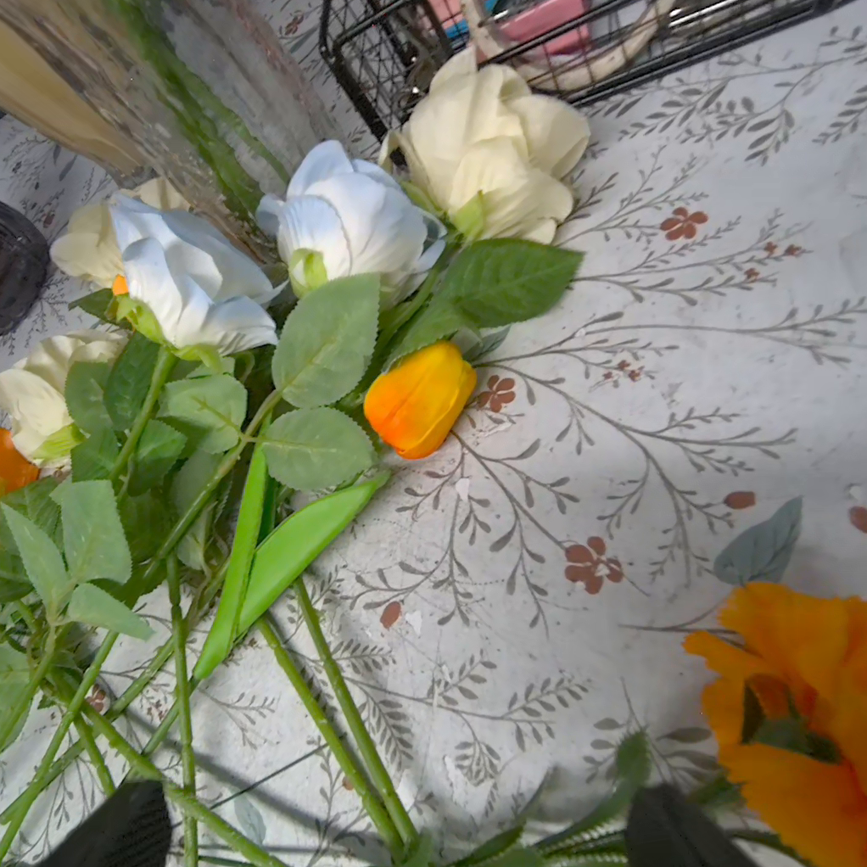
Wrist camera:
Tell me the sideways offset of the marigold at 847,763 relative to the end effector. Use millimeters.
right by 96 millimeters
How far ahead of the fingertips, in the direction they point, is the marigold at 847,763? Use millimeters.
about 24 millimeters
